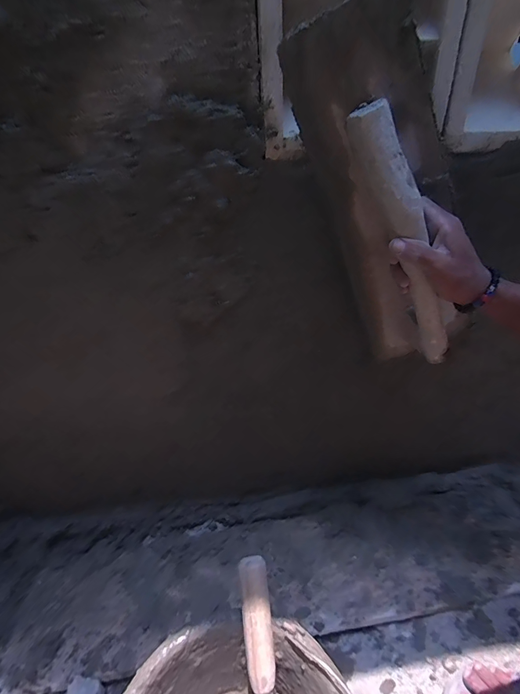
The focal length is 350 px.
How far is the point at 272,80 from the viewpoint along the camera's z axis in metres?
0.33

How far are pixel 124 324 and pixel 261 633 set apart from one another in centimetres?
40.2

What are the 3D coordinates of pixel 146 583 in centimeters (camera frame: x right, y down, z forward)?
(-18.5, 38.9, 60.3)

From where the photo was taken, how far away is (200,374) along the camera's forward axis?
53.4 cm

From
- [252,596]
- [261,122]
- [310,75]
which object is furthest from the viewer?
[252,596]

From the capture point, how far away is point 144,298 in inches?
17.90

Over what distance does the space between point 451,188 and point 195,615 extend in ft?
2.28

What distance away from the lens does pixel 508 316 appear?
35.9cm

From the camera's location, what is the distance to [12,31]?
0.30 metres

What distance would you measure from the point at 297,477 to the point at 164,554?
27.0 centimetres

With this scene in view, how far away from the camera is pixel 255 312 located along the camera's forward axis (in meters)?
0.48

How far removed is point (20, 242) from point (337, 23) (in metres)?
0.40

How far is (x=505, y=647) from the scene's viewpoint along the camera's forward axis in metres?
0.50

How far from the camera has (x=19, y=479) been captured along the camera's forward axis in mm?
625

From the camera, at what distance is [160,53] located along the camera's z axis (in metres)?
0.32

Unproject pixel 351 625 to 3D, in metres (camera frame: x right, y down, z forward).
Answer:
(0.139, 0.413, 0.532)

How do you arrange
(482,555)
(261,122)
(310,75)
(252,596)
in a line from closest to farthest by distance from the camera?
(310,75), (261,122), (252,596), (482,555)

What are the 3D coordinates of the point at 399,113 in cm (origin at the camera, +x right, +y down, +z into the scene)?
(13.8, -23.2, 32.4)

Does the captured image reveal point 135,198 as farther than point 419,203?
Yes

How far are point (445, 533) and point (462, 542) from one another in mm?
28

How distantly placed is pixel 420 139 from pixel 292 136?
13.4 centimetres

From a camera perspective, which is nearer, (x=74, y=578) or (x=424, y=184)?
(x=424, y=184)
